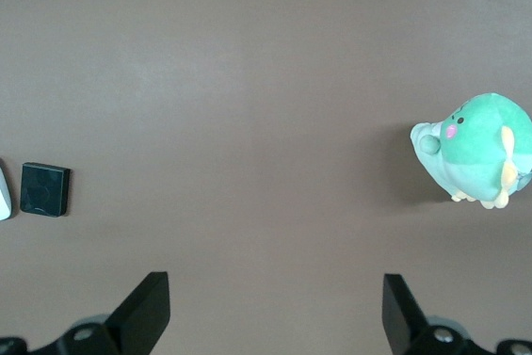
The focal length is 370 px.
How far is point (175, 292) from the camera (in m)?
0.626
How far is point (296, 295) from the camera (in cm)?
61.2
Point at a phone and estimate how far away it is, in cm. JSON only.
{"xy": [45, 190], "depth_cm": 60.8}
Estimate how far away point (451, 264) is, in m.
0.589
